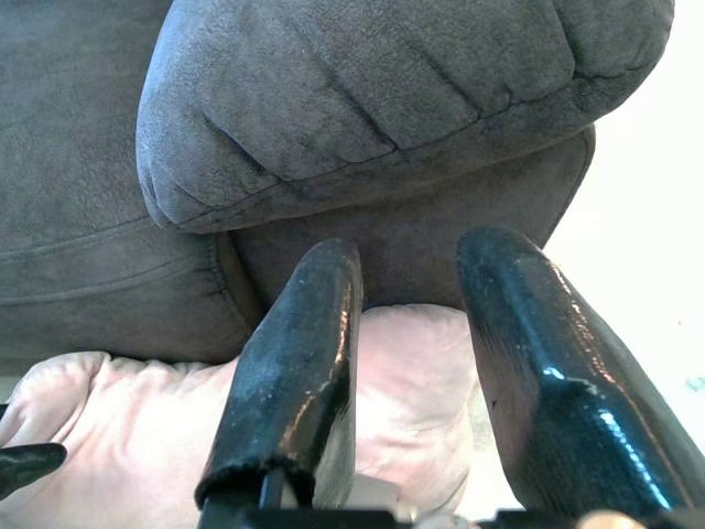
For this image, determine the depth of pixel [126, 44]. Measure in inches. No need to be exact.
13 inches
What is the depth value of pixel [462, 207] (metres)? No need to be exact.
0.27 metres
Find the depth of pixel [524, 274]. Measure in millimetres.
71 millimetres
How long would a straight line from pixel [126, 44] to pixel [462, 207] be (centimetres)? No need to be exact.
28 centimetres
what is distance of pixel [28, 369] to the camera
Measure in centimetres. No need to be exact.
38 centimetres
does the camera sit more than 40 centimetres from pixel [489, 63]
no
